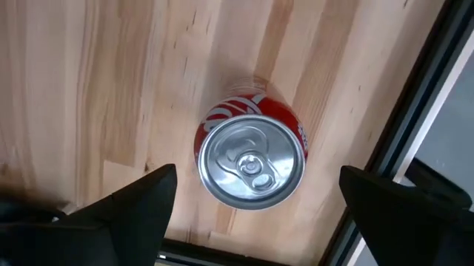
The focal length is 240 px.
Where along the depth axis is the can near [250, 141], counting from the camera?
=> Roughly 11.8 cm
How far is the can near [250, 141] displaced sideways from the gripper fingers?
=> Left: 0.6 cm
